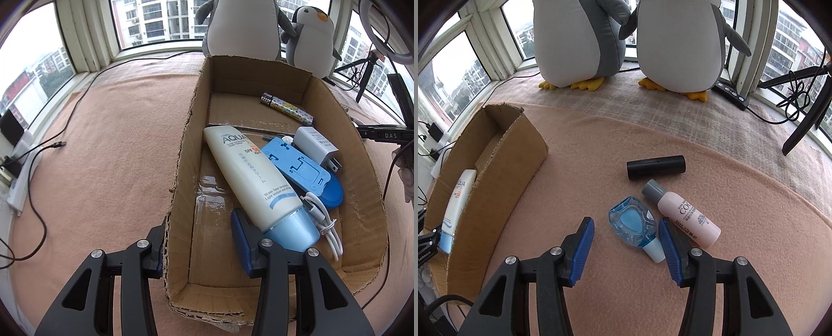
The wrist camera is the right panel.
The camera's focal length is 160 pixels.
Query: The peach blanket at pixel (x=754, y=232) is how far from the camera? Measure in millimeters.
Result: 109 millimeters or so.
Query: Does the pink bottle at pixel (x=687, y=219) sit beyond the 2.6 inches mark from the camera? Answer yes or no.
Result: Yes
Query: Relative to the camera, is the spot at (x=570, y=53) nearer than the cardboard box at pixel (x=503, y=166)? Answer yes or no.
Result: No
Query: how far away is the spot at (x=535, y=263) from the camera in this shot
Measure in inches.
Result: It's about 3 inches away.
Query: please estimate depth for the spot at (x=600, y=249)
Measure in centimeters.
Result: Somewhere near 12 centimeters.
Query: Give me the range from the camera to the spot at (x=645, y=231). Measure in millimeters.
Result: The spot at (x=645, y=231) sits about 112 millimeters away.
